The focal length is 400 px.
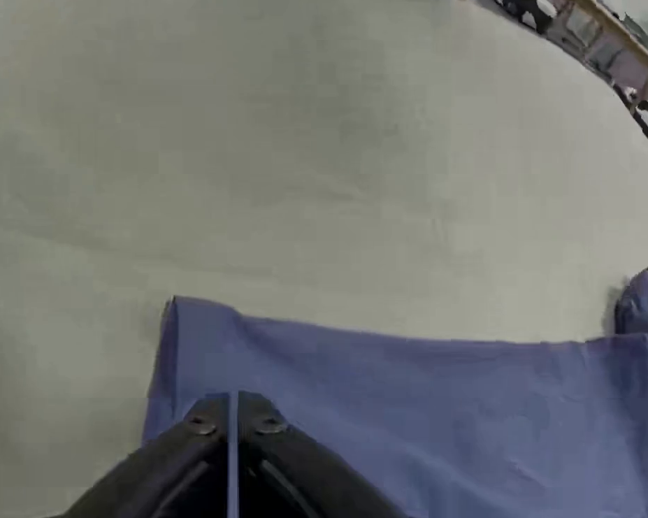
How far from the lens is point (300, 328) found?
0.171 meters

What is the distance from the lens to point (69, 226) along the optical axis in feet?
0.504

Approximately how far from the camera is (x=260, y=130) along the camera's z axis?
234mm

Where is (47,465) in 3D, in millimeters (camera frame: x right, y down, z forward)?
(-98, 83, 113)

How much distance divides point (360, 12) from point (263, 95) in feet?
0.738

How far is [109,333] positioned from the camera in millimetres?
146

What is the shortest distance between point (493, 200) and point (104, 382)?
306 mm

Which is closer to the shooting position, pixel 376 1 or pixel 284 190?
pixel 284 190

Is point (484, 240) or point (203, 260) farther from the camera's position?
point (484, 240)

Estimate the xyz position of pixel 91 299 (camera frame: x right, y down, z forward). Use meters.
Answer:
(-0.096, 0.019, 0.147)

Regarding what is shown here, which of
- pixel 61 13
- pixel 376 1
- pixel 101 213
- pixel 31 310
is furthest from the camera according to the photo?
pixel 376 1

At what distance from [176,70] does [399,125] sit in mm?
174

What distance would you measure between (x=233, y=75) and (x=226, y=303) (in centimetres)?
16.3

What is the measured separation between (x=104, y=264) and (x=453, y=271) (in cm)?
20.7

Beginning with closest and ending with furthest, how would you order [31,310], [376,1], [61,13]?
[31,310] < [61,13] < [376,1]

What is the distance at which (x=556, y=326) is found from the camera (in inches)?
11.50

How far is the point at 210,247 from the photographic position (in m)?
0.185

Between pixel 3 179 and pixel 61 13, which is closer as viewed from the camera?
pixel 3 179

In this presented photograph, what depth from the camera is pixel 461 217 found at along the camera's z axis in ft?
0.938

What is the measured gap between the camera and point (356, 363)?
0.573ft

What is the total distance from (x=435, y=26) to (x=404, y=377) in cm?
46.8

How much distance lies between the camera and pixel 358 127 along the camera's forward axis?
0.913 feet

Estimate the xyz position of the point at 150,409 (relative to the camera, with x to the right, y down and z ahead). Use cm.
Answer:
(-6.5, 6.1, 14.0)
